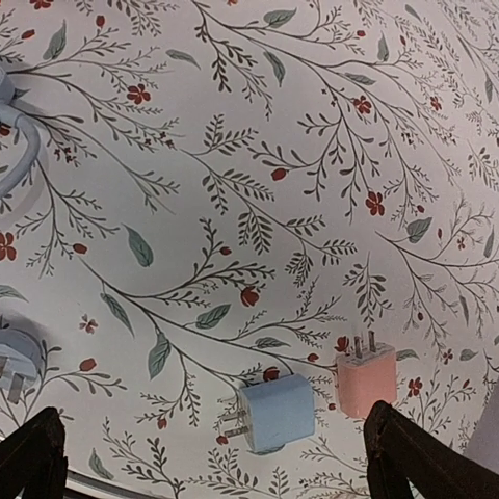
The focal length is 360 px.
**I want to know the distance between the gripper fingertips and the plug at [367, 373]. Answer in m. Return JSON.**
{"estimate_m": 0.160}

